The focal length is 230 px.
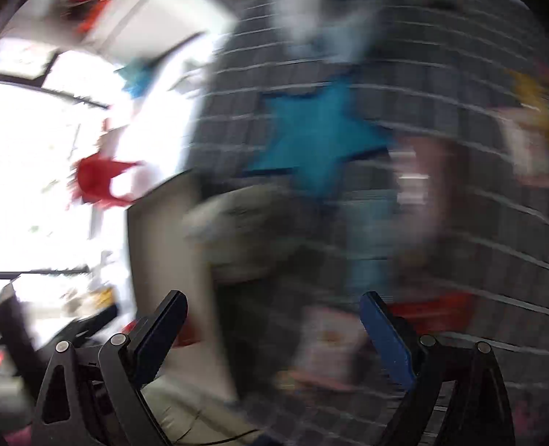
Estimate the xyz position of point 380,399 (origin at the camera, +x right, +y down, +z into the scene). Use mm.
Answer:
(109, 178, 159)

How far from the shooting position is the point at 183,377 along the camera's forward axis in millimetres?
273

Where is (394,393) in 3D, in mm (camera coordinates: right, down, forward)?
(121, 168, 153)

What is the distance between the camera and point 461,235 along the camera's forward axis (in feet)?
0.466

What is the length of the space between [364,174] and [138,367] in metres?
0.208

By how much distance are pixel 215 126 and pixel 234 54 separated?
0.455ft

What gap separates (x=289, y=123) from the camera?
0.228m

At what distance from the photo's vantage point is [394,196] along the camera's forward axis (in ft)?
0.575

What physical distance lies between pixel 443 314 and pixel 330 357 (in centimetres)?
11.5

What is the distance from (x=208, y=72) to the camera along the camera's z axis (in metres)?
0.303

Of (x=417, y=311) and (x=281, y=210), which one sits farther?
(x=281, y=210)

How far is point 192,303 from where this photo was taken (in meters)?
0.267

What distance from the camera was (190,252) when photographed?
27.4 cm

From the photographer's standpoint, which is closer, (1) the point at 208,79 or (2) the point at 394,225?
(2) the point at 394,225

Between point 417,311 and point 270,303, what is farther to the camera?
point 270,303

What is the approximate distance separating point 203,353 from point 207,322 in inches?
2.03

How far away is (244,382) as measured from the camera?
0.228 meters
